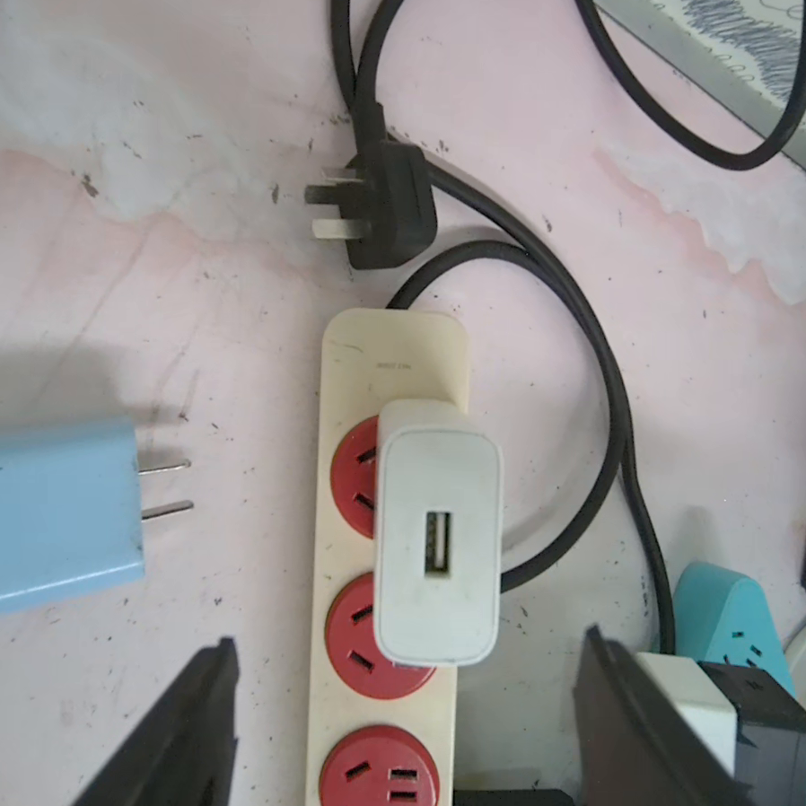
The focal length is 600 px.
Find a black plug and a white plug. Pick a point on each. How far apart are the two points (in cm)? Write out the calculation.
Black plug: at (382, 201), depth ≈ 18.9 cm
White plug: at (436, 493), depth ≈ 12.2 cm
Gap across the image ≈ 7.1 cm
Depth gap = 18.9 − 12.2 = 6.7 cm
Distance = √(gap across the image² + depth gap²) = √(7.1² + 6.7²) = 9.8 cm
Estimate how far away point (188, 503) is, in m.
0.19
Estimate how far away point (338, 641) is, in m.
0.18
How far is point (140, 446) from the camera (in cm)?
18.3
